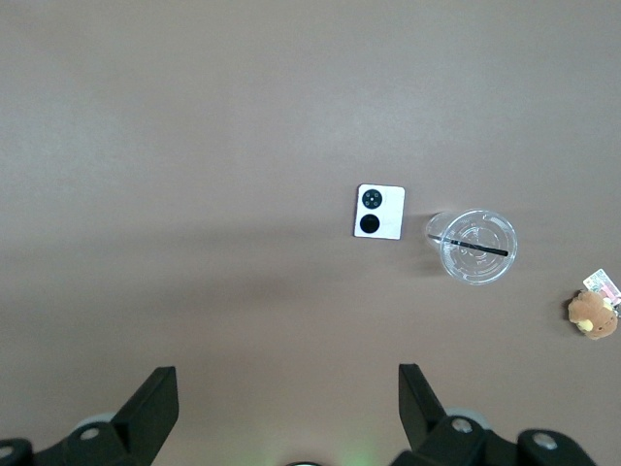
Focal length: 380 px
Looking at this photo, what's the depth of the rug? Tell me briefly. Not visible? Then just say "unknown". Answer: unknown
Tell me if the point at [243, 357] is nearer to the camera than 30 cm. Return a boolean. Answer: False
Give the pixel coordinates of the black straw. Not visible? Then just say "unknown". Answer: [475, 247]
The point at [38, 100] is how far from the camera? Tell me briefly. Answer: The z-distance from the camera to the point at [38, 100] is 59.8 cm.
